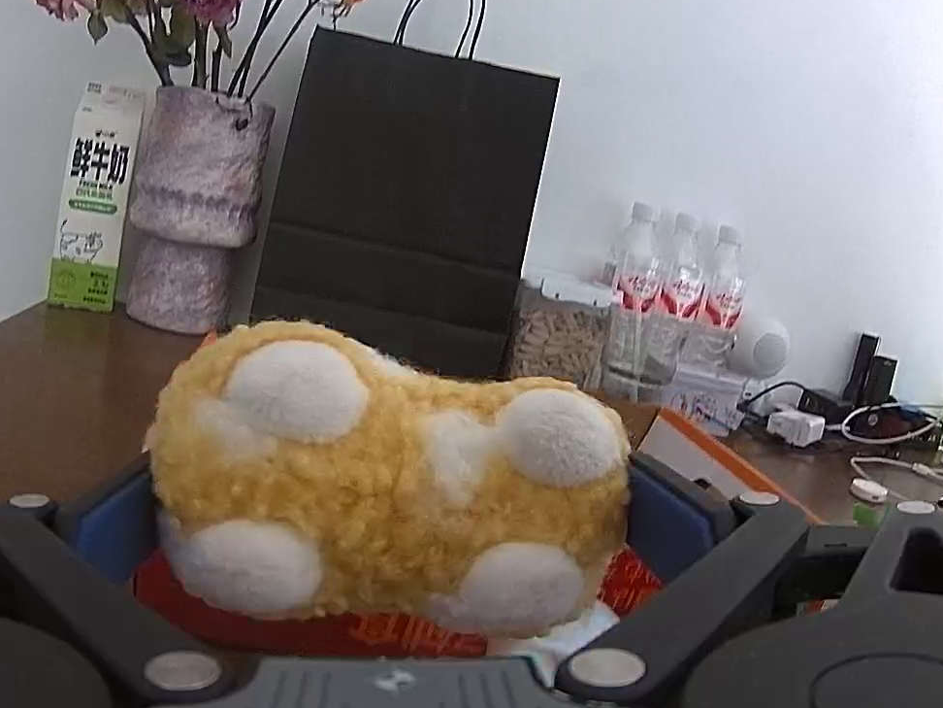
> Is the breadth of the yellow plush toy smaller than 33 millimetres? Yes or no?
No.
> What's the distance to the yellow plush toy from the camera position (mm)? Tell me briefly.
The camera sees the yellow plush toy at a depth of 115 millimetres.
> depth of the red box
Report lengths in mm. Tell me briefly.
Measured from the camera, the red box is 445 millimetres away.
